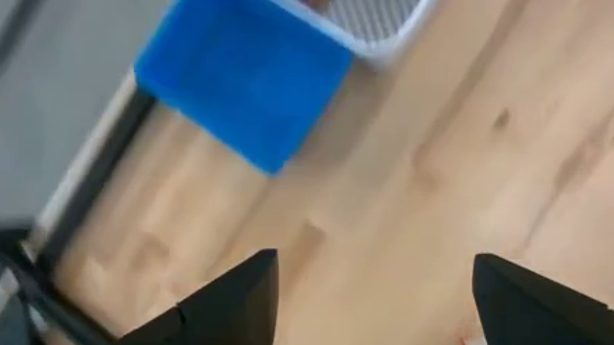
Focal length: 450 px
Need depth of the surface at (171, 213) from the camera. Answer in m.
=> around 0.430 m
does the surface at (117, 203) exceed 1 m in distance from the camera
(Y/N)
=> N
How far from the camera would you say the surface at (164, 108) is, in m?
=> around 0.438 m
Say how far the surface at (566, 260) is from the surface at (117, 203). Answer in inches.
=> around 16.0 in
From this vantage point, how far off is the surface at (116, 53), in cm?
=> around 139.0 cm
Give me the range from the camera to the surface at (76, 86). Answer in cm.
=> around 141.7 cm
